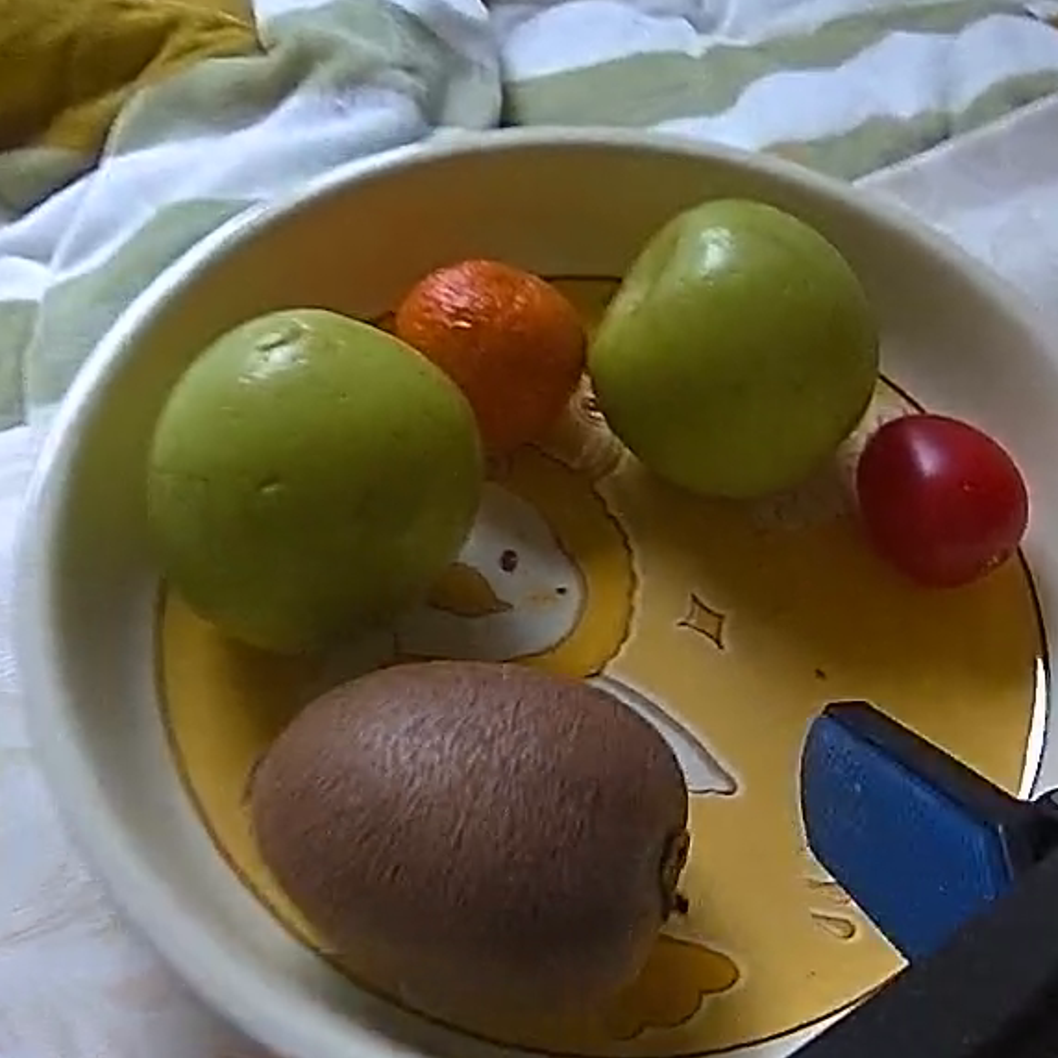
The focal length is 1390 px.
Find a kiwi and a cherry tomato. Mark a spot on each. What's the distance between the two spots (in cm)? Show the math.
Kiwi: at (479, 835), depth: about 17.2 cm
Cherry tomato: at (942, 502), depth: about 22.6 cm
Difference across the image: about 9.2 cm
Depth difference = 22.6 - 17.2 = 5.4 cm
Total distance = sqrt(difference across the image^2 + depth difference^2) = sqrt(9.2^2 + 5.4^2) = 10.7 cm
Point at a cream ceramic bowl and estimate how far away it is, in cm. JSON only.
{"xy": [552, 200], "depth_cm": 27.4}
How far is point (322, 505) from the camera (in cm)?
20.6
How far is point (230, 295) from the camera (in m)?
0.253
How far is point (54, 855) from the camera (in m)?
0.214
